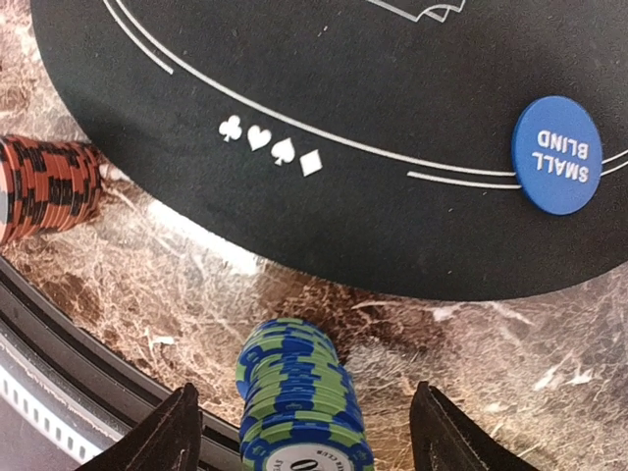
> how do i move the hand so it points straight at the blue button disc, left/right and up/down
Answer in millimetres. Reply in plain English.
The offset is 99 mm to the right and 76 mm up.
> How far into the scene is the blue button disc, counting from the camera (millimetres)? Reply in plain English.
Approximately 104 mm.
